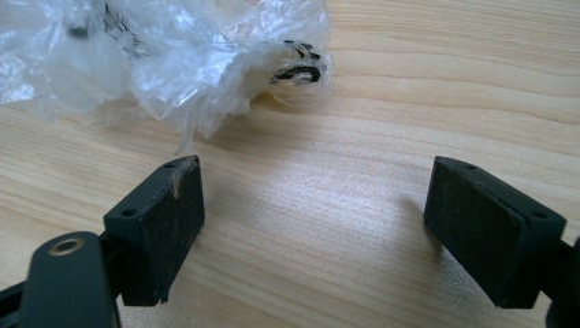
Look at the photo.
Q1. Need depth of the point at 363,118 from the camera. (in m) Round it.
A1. 0.12

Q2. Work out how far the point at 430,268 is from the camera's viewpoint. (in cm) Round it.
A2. 10

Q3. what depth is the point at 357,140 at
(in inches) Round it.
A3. 5

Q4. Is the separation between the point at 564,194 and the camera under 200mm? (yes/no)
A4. yes

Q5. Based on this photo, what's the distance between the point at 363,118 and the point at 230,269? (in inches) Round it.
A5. 3

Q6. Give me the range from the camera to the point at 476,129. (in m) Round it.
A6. 0.12

